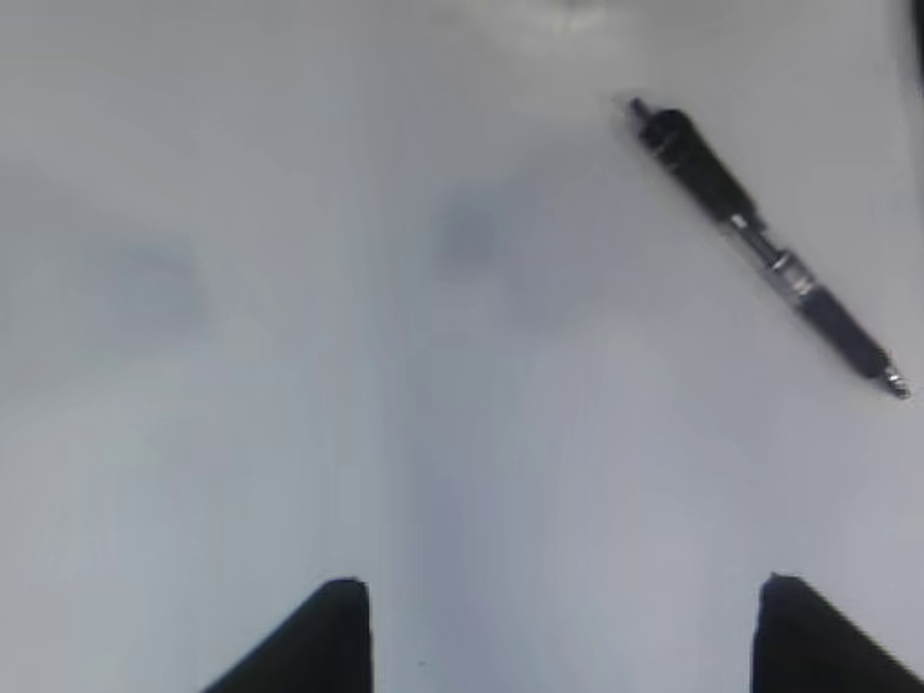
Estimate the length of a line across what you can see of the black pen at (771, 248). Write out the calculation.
Actual size ≈ 14.4 cm
Opposite edges: (639, 100), (905, 397)
Size in the image = √((905 − 639)² + (397 − 100)²) = 399 px
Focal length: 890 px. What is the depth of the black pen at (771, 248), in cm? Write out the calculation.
Distance = focal length × actual size / size in the image = 890 × 14.4 / 399 = 32.1 cm
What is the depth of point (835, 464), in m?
0.33
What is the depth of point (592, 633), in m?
0.30
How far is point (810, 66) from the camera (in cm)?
31.8
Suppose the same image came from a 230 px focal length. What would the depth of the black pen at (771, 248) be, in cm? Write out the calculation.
Distance = focal length × actual size / size in the image = 230 × 14.4 / 399 = 8.3 cm
